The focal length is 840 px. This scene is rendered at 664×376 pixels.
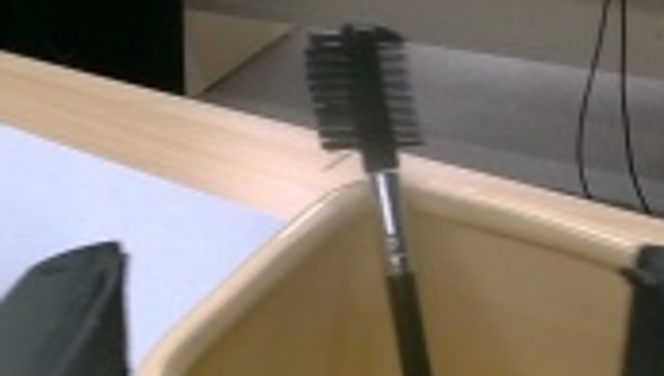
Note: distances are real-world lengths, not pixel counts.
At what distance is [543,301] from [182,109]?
1.186ft

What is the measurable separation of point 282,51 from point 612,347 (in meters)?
1.96

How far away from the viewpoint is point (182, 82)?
1.45 metres

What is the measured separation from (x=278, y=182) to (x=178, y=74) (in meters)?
1.06

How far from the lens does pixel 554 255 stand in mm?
156

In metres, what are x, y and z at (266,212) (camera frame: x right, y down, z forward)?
(-0.028, 0.011, 0.359)

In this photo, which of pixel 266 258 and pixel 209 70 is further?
pixel 209 70

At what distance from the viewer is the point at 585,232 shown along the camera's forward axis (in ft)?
0.50

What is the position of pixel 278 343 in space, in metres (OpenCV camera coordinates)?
(-0.010, 0.029, 0.153)

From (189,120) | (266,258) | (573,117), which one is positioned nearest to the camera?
(266,258)

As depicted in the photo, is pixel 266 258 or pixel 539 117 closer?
pixel 266 258

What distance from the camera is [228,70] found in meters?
2.02

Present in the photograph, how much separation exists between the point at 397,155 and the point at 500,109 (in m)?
1.43

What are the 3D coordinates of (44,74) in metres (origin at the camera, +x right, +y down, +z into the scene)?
(-0.190, -0.074, 0.549)

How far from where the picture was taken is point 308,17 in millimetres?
1638

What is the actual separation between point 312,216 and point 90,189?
0.25 m

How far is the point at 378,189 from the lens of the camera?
0.16 metres

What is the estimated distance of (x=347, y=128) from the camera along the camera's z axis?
163mm

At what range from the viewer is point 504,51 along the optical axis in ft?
4.86

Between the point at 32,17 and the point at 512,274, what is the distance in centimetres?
115.8

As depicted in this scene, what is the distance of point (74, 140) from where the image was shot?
469 mm

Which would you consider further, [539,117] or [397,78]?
[539,117]

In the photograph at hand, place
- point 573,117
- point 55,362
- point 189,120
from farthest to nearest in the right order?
point 573,117
point 189,120
point 55,362
